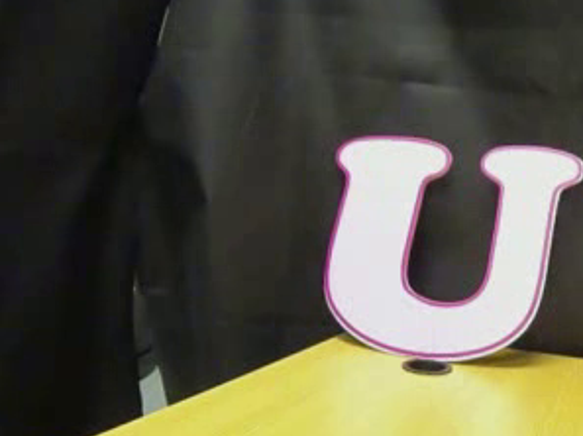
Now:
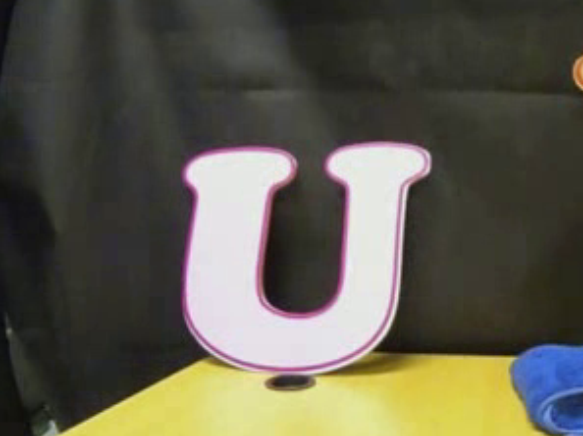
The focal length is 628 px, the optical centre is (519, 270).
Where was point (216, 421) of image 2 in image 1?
[346, 398]
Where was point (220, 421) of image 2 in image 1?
[350, 399]
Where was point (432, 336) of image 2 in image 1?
[568, 337]
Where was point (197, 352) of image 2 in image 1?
[333, 329]
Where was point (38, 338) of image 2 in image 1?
[163, 299]
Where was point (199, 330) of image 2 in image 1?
[339, 309]
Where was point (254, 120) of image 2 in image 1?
[412, 112]
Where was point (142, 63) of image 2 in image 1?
[306, 46]
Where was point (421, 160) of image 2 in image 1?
[574, 167]
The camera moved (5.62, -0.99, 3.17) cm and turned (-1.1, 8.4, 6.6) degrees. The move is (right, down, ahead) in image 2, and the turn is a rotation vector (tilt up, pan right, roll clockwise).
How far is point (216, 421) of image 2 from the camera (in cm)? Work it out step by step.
Match in image 1: (346, 398)
Lens distortion: too large to triangulate
Estimated depth ≈ 50.5 cm
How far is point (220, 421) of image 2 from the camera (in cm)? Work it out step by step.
Match in image 1: (350, 399)
Lens distortion: too large to triangulate
Estimated depth ≈ 50.5 cm
